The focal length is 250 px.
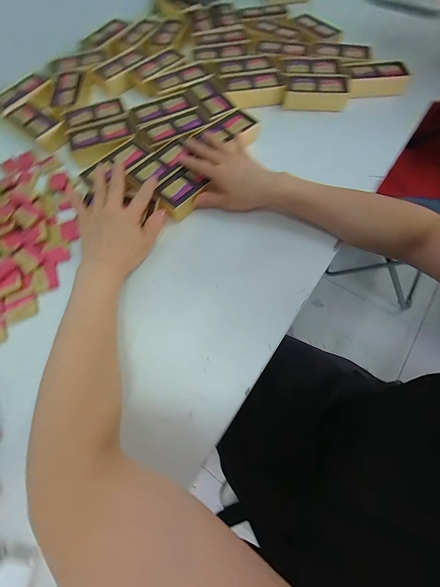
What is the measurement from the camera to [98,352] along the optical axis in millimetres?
267

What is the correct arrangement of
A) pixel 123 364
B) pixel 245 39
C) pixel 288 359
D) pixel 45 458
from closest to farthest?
pixel 45 458
pixel 123 364
pixel 288 359
pixel 245 39

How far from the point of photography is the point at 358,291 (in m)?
1.09

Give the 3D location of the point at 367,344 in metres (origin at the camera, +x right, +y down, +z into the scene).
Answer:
(0.624, 0.216, 1.056)

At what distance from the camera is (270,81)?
18.83 inches

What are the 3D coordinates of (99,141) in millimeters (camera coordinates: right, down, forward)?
(-206, -260, 425)

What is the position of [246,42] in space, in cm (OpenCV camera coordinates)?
(5.6, -53.0, 52.6)

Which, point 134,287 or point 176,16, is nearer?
point 134,287

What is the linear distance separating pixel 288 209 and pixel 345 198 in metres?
0.08

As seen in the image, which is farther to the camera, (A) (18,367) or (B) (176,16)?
(B) (176,16)

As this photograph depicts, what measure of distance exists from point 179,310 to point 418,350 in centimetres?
112.1

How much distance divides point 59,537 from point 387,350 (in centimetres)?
119.0

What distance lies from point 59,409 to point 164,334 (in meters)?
0.13

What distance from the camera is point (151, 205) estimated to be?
0.37 meters

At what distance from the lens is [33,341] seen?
12.75 inches

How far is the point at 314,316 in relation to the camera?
108.2cm

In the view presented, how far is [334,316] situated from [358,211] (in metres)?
0.83

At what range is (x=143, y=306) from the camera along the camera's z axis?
0.32 metres

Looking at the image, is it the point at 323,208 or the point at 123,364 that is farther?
the point at 323,208

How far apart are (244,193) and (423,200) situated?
23.28 inches

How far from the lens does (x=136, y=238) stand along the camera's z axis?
0.33 metres

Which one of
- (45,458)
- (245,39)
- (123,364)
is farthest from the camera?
(245,39)

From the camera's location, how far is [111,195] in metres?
0.34
